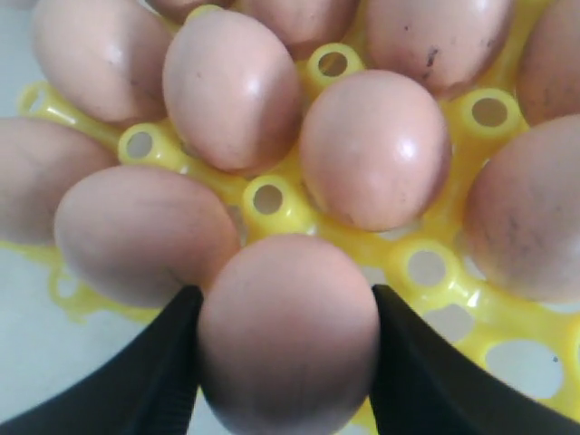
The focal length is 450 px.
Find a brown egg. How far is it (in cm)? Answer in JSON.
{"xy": [288, 326], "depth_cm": 8.7}
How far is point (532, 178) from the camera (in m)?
0.109
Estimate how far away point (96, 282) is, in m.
0.134
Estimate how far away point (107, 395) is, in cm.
7.1
